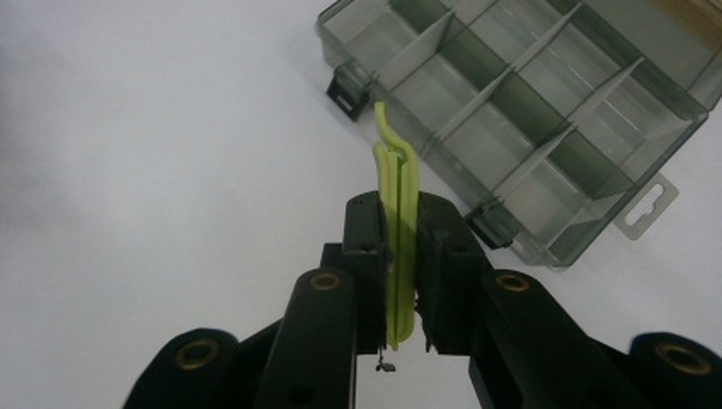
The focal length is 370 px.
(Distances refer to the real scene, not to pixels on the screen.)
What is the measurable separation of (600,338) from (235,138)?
0.260 meters

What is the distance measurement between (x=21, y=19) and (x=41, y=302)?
192 millimetres

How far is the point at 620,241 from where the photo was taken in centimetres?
23.6

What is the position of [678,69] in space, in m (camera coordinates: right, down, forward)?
(0.224, -0.095, 0.259)

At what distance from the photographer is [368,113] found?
0.246m

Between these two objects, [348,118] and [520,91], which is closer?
[520,91]

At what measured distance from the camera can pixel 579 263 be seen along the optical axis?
0.233m

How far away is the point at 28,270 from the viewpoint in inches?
8.76

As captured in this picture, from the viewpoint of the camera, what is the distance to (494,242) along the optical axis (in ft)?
0.705

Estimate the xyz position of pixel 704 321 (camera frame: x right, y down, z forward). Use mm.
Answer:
(212, 72, 228)

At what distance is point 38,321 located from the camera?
21.7 cm

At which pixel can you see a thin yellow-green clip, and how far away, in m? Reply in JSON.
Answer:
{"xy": [397, 205], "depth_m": 0.086}

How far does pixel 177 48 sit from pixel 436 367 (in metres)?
0.267

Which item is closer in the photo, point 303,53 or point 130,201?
point 130,201

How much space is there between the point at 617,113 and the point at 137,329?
0.339 meters

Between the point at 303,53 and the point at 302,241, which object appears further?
the point at 303,53

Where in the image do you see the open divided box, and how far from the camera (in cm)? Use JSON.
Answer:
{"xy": [545, 103], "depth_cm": 20.9}

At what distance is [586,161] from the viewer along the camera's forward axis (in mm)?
217

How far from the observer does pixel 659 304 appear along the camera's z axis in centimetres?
22.9
